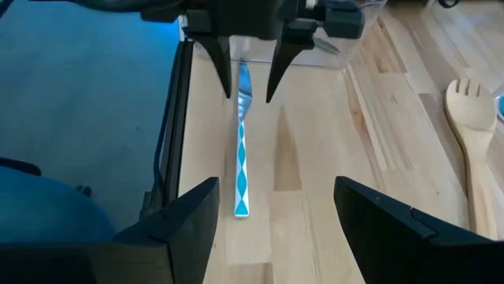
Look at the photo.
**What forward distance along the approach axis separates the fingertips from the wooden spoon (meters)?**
About 0.238 meters.

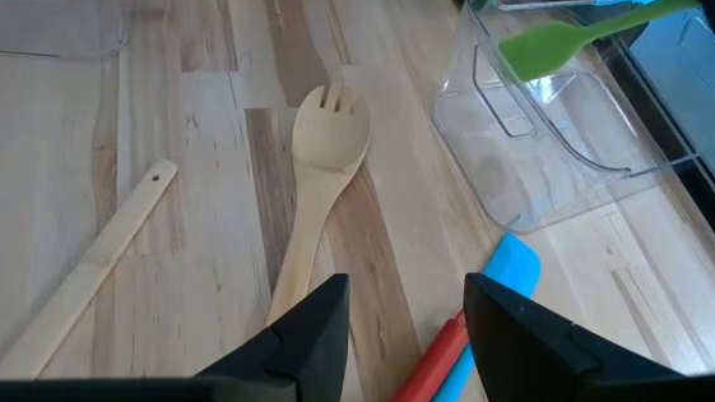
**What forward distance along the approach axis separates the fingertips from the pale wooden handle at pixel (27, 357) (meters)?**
About 0.078 meters.

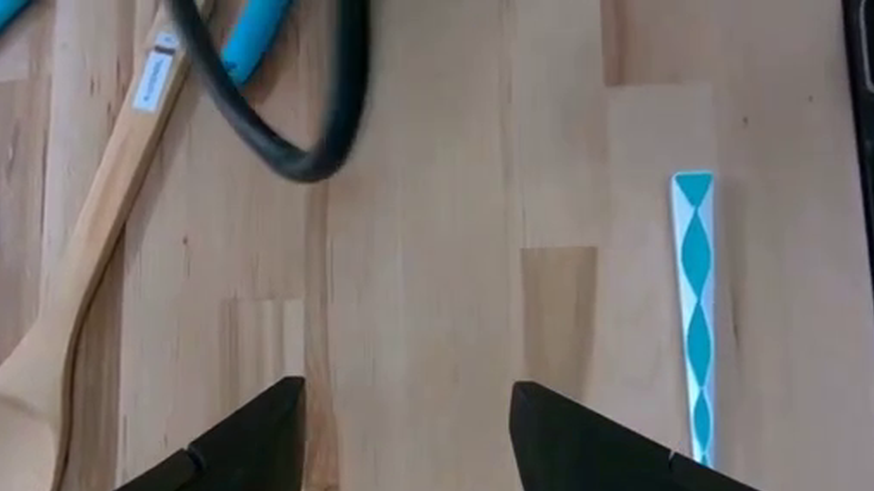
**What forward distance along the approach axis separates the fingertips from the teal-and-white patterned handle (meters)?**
About 0.128 meters.

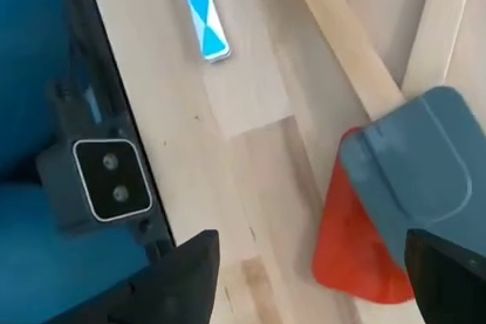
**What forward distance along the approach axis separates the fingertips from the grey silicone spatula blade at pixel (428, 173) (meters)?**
About 0.065 meters.

